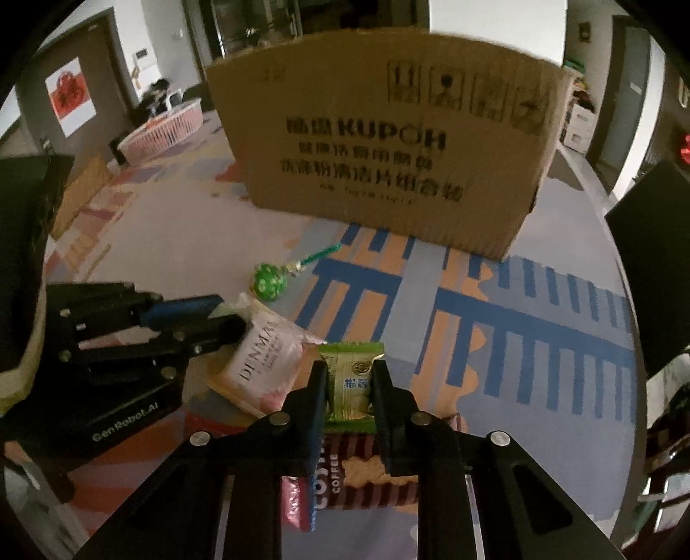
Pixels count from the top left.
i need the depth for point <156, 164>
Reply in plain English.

Roughly 401 millimeters.

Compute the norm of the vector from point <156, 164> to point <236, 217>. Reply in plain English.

395 millimeters

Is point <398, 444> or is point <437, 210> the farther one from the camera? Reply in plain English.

I'd go with point <437, 210>.

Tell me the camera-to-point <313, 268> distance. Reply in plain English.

Roughly 192 millimeters.

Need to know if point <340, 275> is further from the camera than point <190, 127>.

No

